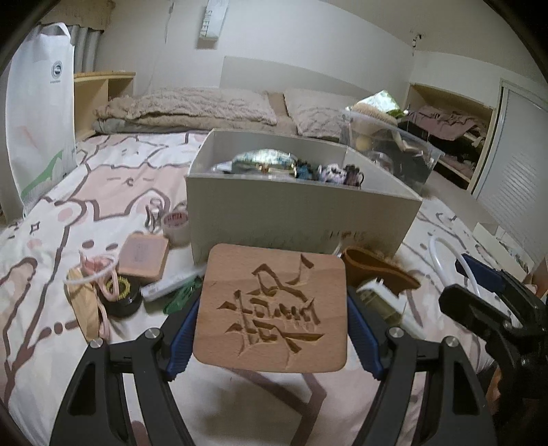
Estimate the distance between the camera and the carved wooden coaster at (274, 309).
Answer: 95 millimetres.
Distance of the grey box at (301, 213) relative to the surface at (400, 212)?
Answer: 145 millimetres.
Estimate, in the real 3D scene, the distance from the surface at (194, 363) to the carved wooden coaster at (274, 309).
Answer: 114 millimetres.
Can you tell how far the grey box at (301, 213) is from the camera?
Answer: 222 millimetres.
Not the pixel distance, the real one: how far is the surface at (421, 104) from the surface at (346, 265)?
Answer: 1928 millimetres.
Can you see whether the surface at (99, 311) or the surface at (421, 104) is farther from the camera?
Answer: The surface at (421, 104).
